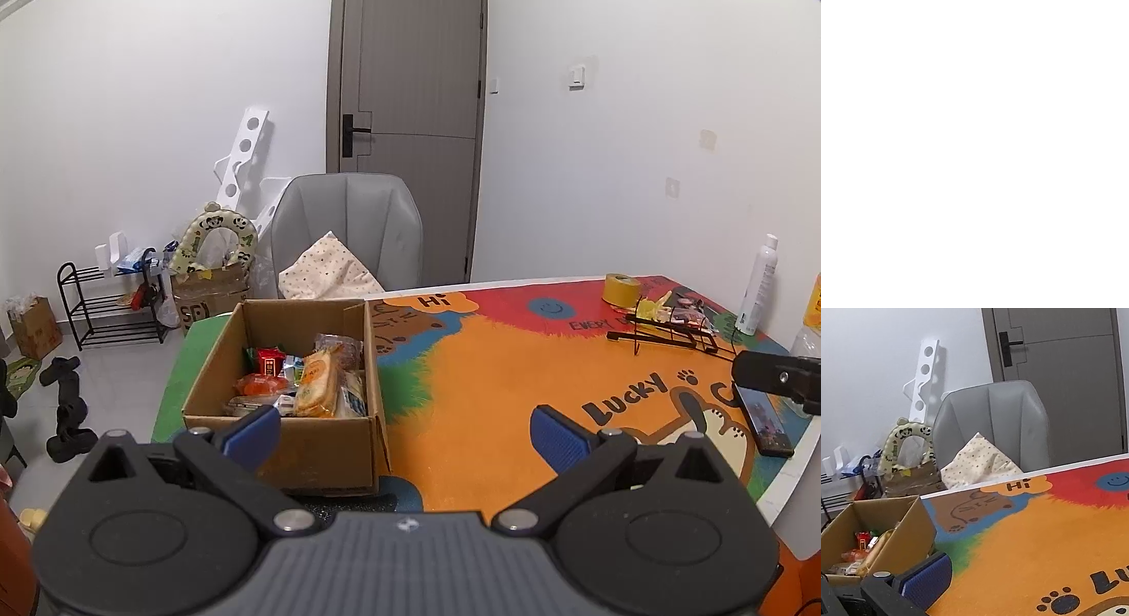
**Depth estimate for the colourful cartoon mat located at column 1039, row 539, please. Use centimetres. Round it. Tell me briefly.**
Roughly 49 centimeters.

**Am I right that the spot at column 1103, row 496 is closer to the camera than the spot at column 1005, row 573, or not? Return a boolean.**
False

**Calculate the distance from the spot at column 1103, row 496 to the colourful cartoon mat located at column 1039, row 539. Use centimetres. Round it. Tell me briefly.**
About 17 centimeters.

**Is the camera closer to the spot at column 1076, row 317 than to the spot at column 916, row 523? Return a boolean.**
False

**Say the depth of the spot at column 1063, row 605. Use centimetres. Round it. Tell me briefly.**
35 centimeters.

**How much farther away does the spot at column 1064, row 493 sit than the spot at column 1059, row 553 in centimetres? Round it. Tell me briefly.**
It's 16 centimeters farther away.

